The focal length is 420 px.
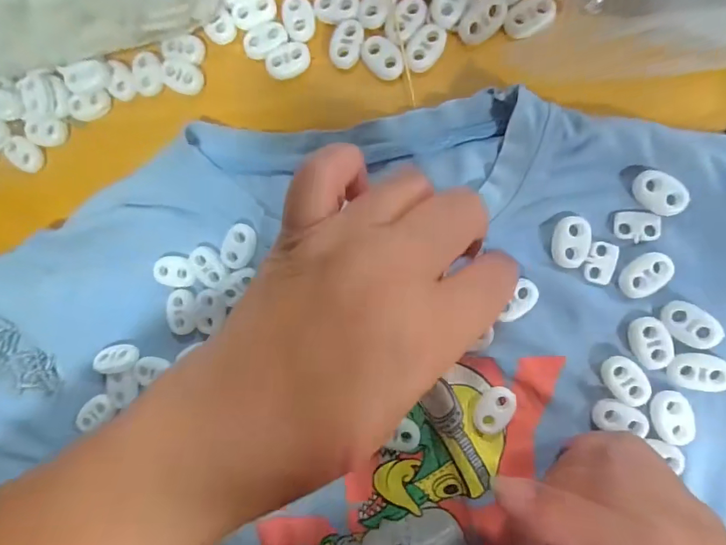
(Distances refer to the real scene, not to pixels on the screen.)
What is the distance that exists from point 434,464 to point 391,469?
0.020 meters

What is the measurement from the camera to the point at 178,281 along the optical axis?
0.208 meters

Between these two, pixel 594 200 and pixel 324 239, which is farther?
pixel 594 200

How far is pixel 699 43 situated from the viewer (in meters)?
0.155

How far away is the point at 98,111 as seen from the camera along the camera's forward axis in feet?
0.711

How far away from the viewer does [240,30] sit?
20.5cm

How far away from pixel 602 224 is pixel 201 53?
0.209 metres

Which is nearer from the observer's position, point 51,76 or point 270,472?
point 270,472

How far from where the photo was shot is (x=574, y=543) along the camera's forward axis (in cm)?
12.3

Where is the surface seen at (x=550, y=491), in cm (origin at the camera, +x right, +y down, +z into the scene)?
(6.0, 7.0, 13.4)

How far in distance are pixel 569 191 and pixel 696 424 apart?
0.111 metres

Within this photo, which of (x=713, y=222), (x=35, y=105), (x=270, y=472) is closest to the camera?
(x=270, y=472)

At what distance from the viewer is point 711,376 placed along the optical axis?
172 mm

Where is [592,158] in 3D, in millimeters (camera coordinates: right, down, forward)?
(99, -49, 180)

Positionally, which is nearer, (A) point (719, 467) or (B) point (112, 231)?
(A) point (719, 467)

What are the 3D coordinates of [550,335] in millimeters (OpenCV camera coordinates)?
(84, 28, 187)

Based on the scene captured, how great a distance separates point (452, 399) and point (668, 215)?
0.122 metres

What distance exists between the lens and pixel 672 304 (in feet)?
0.580

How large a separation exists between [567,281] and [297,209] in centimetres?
12.4

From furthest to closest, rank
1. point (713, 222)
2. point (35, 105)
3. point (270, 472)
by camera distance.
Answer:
point (35, 105) → point (713, 222) → point (270, 472)

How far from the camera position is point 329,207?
0.459 feet

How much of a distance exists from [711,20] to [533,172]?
76mm

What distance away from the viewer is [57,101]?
21.5cm
